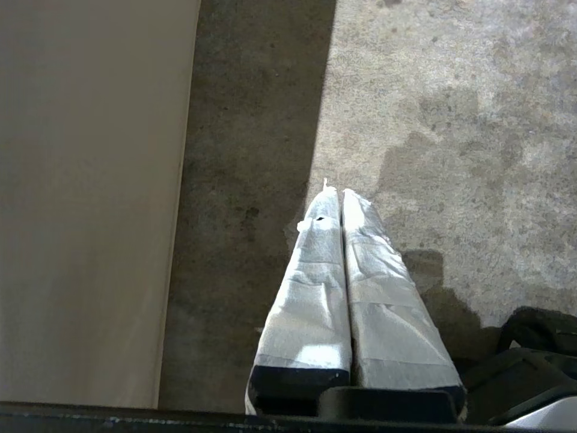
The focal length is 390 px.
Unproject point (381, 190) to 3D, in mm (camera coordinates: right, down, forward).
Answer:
(128, -35, 533)

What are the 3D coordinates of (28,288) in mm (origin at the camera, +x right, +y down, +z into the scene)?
(-100, 28, 152)

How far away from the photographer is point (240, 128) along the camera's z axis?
0.528m

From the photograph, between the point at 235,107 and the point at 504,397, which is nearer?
the point at 504,397

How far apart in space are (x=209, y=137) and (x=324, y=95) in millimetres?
163

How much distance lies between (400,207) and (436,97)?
0.153 m

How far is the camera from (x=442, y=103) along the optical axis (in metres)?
0.513

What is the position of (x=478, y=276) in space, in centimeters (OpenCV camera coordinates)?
(27.1, 8.6, 54.6)

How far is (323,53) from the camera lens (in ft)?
1.673

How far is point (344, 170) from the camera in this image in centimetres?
53.1

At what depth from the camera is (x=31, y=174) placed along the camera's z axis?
144mm

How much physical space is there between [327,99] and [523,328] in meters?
0.404

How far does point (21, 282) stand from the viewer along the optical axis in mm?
147

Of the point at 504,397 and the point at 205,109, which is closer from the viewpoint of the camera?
the point at 504,397

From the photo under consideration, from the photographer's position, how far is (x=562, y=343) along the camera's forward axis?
1.433 ft

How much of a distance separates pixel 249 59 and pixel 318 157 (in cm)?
15.6

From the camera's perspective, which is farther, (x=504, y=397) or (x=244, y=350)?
(x=244, y=350)

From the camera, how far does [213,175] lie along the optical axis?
0.538 metres

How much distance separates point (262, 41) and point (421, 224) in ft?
1.066

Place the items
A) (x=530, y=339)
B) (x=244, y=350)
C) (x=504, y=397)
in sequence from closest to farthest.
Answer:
(x=504, y=397) → (x=530, y=339) → (x=244, y=350)

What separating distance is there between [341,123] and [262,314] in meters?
0.292

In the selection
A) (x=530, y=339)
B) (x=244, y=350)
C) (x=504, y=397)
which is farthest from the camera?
(x=244, y=350)

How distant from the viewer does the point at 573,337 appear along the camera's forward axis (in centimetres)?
44.6
